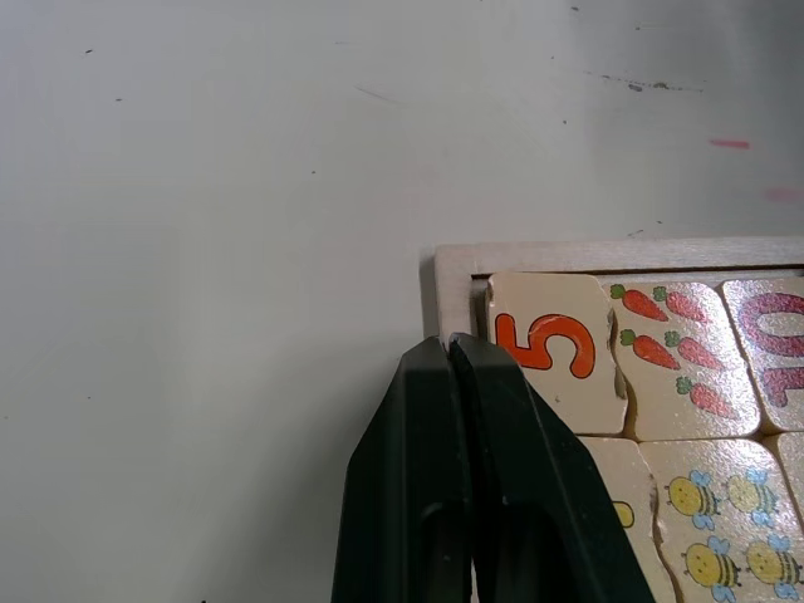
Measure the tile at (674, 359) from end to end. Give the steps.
Real size ≈ 2.8 cm
Edges: (618, 363), (741, 355)
Size in the image = √((741 - 618)² + (363 - 355)²) = 123 px
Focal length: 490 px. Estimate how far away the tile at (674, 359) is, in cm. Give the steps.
Distance = focal length · real size / size in the image = 490 · 2.8 / 123 = 11.2 cm
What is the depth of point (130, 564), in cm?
9.0
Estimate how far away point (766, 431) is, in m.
0.10
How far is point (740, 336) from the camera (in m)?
0.11
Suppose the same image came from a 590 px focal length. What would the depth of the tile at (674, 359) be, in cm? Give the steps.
Distance = focal length · real size / size in the image = 590 · 2.8 / 123 = 13.4 cm
